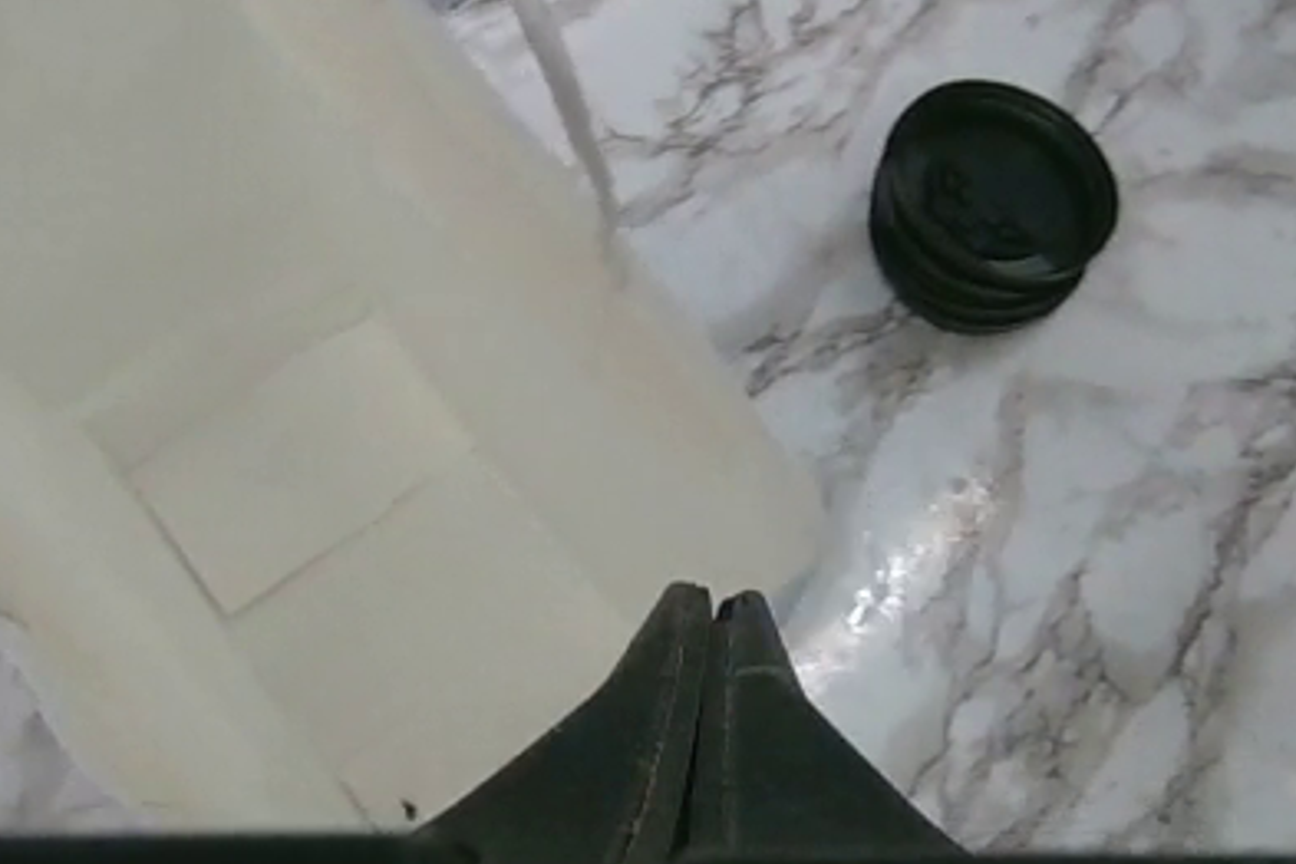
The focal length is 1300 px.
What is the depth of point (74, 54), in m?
0.30
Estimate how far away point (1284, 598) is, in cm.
50.7
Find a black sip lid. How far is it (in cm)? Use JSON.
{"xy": [994, 192], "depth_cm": 50.2}
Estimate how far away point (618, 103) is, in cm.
54.6
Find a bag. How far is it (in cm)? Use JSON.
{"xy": [245, 357], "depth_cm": 47.1}
